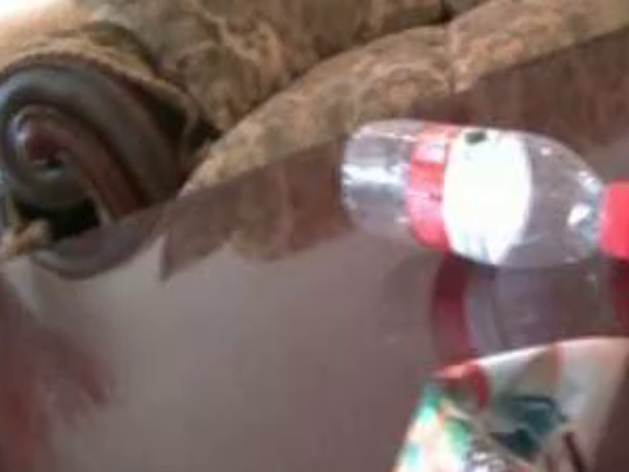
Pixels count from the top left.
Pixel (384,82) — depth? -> Close to 120.4 cm.
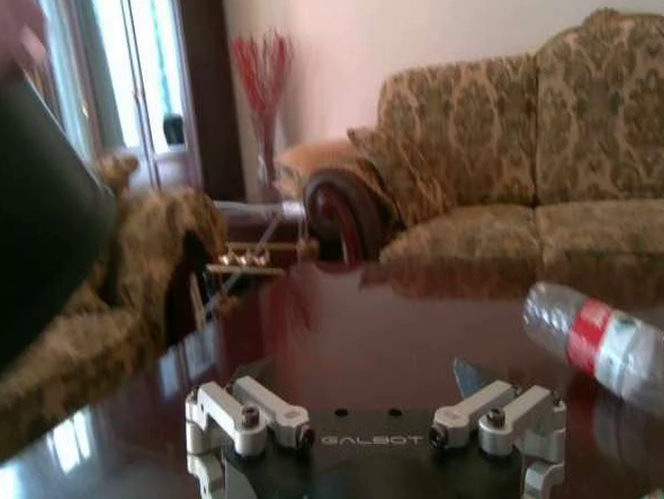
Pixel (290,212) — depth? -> Close to 157.4 cm.
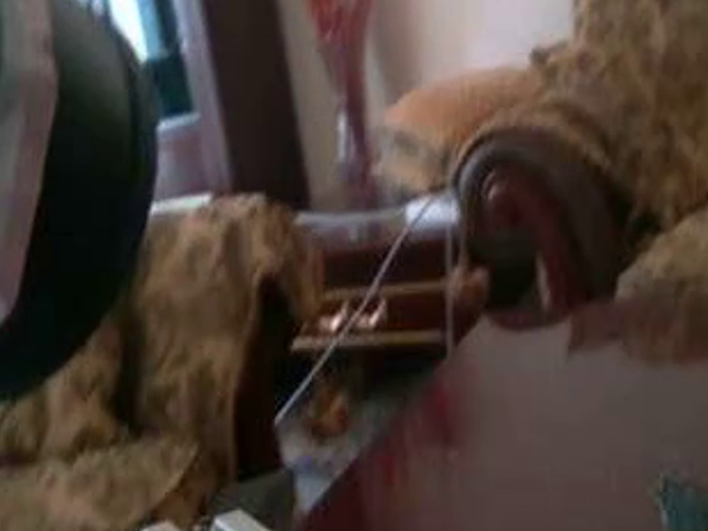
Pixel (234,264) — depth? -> Close to 117.1 cm.
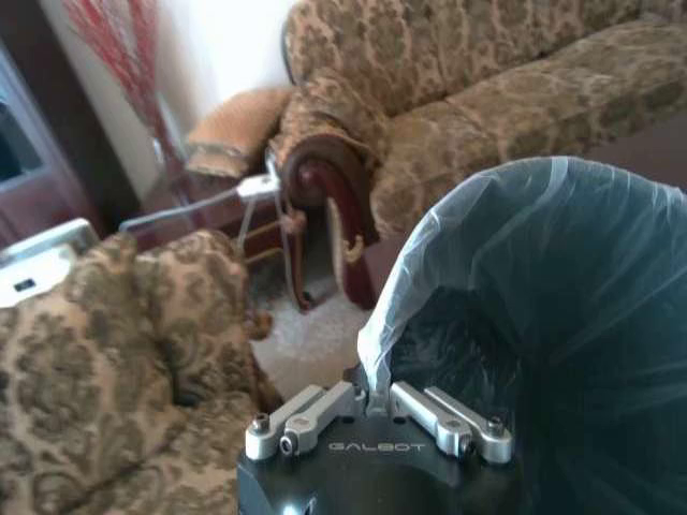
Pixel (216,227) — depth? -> Close to 141.1 cm.
